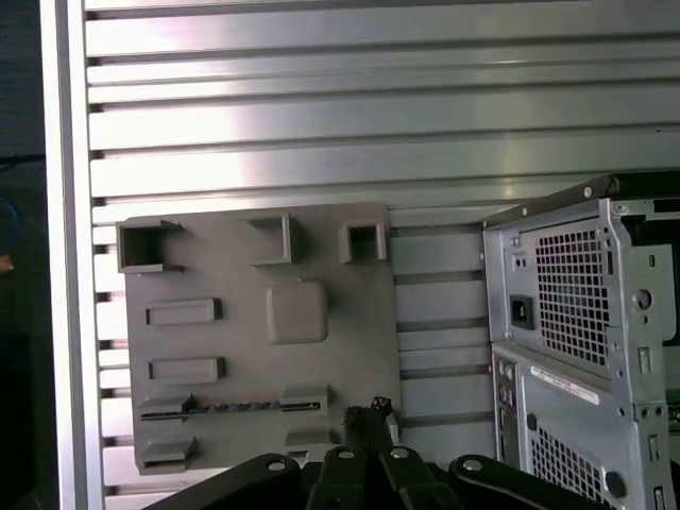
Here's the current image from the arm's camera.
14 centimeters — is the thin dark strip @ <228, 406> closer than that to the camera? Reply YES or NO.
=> NO
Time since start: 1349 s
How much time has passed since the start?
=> 1349 s
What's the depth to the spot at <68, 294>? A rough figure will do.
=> about 35 centimeters
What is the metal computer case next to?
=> It is to the right of the flat grey board with raised blocks and slots.
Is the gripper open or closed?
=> It looks closed.
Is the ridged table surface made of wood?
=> No, the ridged surface is silvery metal.
